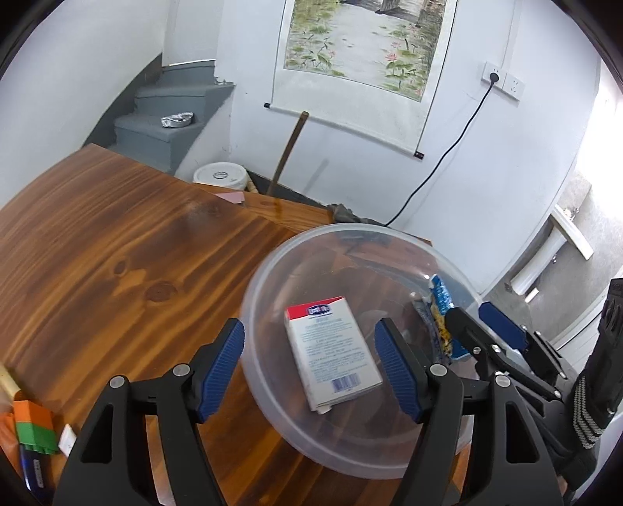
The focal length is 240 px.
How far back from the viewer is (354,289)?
8.76 inches

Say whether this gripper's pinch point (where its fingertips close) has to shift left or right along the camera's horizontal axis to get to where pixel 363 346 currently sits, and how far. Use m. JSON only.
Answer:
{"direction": "right", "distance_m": 0.039}

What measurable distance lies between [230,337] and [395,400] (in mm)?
138

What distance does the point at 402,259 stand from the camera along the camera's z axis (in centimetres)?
23.6

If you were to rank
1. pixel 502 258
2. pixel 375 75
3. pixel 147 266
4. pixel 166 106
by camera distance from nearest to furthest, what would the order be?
pixel 147 266 → pixel 375 75 → pixel 502 258 → pixel 166 106

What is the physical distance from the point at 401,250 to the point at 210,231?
0.677ft

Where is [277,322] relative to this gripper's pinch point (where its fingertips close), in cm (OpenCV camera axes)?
(-2.2, 0.9, 3.7)

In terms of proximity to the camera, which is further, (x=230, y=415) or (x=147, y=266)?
(x=147, y=266)

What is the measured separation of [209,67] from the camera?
3.376 feet

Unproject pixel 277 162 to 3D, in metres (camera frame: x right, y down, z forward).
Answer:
(-0.167, -0.540, 1.224)

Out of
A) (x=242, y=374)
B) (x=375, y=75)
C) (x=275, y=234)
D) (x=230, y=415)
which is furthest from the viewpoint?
(x=375, y=75)

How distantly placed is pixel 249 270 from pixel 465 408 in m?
0.20

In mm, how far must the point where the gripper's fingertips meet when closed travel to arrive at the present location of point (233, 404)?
82

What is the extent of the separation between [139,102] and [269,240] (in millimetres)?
1905

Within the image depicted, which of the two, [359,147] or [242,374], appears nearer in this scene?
[242,374]

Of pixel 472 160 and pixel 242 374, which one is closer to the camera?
pixel 242 374

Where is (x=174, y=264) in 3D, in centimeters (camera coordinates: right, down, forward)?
(-13.1, 0.3, 20.9)

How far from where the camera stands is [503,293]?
136.7 centimetres

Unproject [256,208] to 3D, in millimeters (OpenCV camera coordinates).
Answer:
(-182, -187, 820)

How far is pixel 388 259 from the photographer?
0.782 feet

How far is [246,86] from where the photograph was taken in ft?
3.30

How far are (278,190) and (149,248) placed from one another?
1167mm

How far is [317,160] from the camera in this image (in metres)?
1.10

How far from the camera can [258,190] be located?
4.543 feet

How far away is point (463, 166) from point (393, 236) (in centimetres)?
83.4

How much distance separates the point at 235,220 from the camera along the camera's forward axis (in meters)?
0.27

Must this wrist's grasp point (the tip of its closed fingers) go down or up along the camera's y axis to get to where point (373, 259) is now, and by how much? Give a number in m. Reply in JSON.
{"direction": "up", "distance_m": 0.036}
